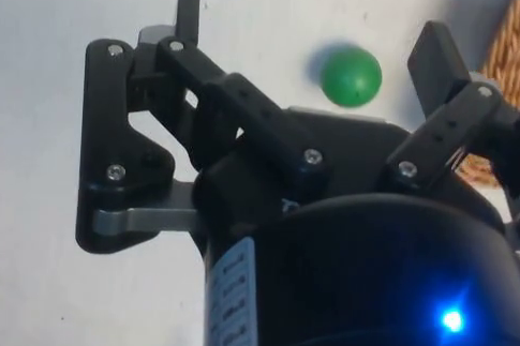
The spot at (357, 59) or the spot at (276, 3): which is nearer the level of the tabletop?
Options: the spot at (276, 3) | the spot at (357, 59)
the spot at (276, 3)

